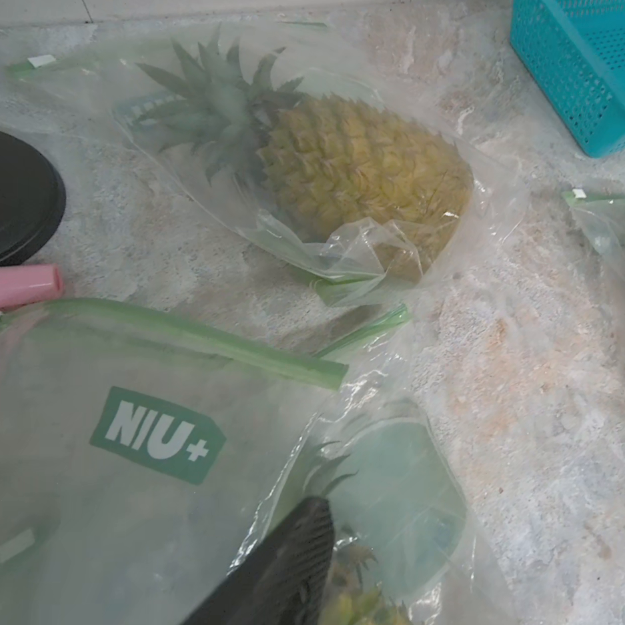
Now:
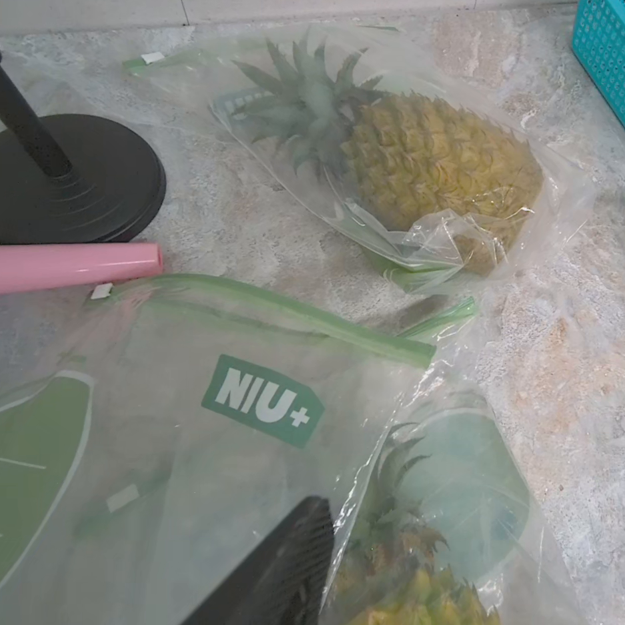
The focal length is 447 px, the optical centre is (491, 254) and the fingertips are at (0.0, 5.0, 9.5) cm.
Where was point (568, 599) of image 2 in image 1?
[499, 605]
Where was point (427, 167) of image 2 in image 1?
[348, 173]
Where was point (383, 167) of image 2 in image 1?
[301, 175]
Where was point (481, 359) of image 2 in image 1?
[417, 365]
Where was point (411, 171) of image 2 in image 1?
[331, 178]
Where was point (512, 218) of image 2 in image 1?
[437, 223]
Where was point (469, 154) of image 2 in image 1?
[391, 159]
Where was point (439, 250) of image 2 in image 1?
[359, 261]
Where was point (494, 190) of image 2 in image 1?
[418, 195]
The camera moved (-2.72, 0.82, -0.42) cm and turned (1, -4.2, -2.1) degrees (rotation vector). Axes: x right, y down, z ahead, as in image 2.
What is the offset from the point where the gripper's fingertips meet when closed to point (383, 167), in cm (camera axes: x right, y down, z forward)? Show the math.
Same point in image 1: (301, 175)
Lens distortion: small
Without the rotation = (301, 175) rotated by (-1, 4.2, 2.1) degrees = (342, 179)
Shift in x = 342 - 383 = -41 px
Pixels from centre = 342 - 491 = -149 px
Depth = (focal length * move right - pixels from centre * move ahead) / shift = (447 * (-2.72) - (-149) * (-0.42)) / (-41) = (-1215.84 - 62.58) / (-41) = -1278.42 / (-41) = 31.2 cm
Right of the camera ~ -7.5 cm
Down from the camera ~ -5.7 cm
Offset = (right, down, depth) - fingertips = (-7.5, -5.7, 31.2) - (0.0, 5.0, 9.5) = (-7.5, -10.7, 21.7) cm
Would closing now pinch that exact spot? no
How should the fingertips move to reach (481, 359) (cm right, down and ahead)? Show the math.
Same point in image 1: (417, 365)
Lens distortion: small
Without the rotation = (417, 365) rotated by (-1, 4.2, 2.1) degrees = (446, 370)
Shift in x = 446 - 481 = -35 px
Pixels from centre = 446 - 491 = -45 px
Depth = (focal length * move right - pixels from centre * move ahead) / shift = (447 * (-2.72) - (-45) * (-0.42)) / (-35) = (-1215.84 - 18.9) / (-35) = -1234.74 / (-35) = 35.3 cm
Right of the camera ~ -0.7 cm
Down from the camera ~ 7.8 cm
Offset = (right, down, depth) - fingertips = (-0.7, 7.8, 35.3) - (0.0, 5.0, 9.5) = (-0.7, 2.8, 25.8) cm
Would closing now pinch that exact spot? no
